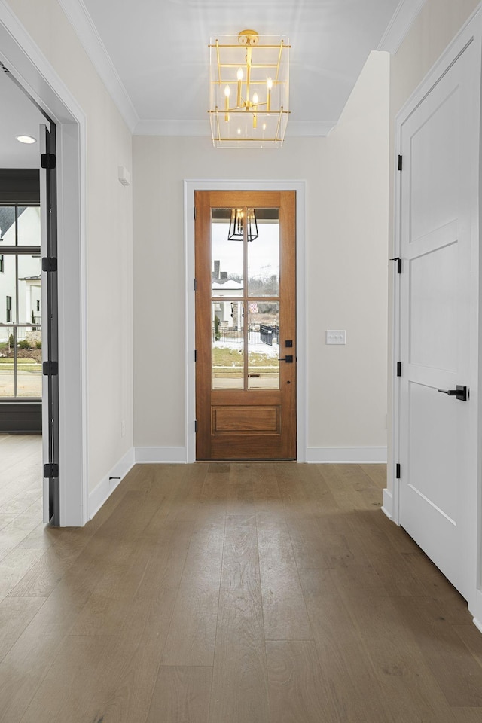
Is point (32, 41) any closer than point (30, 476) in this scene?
Yes

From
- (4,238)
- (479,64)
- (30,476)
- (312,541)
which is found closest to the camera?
(479,64)

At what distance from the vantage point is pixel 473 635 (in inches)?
82.7

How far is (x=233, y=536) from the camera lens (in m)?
3.11

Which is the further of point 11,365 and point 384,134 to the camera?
point 11,365

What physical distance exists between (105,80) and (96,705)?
3588mm

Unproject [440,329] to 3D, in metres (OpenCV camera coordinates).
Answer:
(0.93, -0.15, 2.63)

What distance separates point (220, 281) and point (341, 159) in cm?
146

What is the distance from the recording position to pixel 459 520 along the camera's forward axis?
2.39 metres

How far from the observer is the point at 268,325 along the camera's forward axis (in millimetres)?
4852

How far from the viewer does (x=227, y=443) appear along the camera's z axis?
489 cm

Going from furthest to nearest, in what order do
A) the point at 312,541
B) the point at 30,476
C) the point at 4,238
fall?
the point at 4,238 → the point at 30,476 → the point at 312,541

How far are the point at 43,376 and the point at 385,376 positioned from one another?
288cm

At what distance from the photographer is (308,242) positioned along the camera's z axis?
4789 mm

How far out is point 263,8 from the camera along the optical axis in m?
3.04

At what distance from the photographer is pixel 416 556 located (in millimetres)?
2832

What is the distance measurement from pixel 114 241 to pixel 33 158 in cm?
226

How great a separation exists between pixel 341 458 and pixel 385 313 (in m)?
1.30

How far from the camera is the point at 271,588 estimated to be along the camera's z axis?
248 centimetres

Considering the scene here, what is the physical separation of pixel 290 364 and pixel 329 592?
2595 millimetres

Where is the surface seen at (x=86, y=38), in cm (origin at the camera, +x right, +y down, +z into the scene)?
(-88, -185, 323)

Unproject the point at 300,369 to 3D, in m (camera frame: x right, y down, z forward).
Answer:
(0.51, 0.07, 4.82)

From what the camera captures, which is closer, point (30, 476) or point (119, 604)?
point (119, 604)
